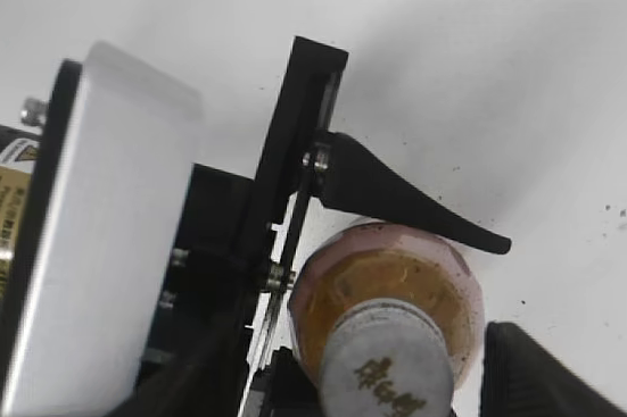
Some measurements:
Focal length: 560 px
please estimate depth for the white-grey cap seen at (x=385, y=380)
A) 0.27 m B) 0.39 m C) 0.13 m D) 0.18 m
C
